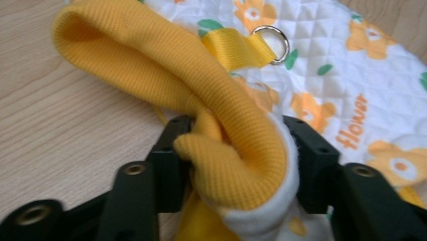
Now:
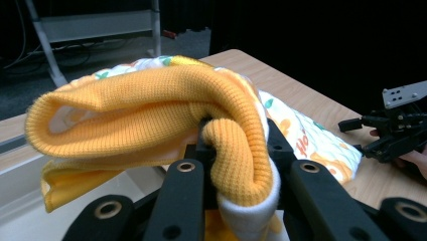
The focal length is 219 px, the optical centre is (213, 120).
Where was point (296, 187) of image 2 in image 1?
on the gripper
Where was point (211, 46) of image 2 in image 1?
out of view
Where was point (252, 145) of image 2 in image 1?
moved
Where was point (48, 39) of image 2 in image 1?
out of view
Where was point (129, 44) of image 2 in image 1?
out of view
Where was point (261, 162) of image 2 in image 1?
moved
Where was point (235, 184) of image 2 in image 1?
moved
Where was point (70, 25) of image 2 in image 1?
out of view
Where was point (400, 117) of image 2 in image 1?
out of view
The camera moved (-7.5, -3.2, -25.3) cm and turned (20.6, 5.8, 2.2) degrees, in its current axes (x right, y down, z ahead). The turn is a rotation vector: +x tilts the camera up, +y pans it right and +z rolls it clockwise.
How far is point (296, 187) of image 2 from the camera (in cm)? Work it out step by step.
In image 1: it moves with the camera, so can't triangulate
Depth by eye ~ 6.8 cm
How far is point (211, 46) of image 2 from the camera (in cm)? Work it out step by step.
In image 1: out of view, so can't triangulate
Depth by eye ~ 156.2 cm
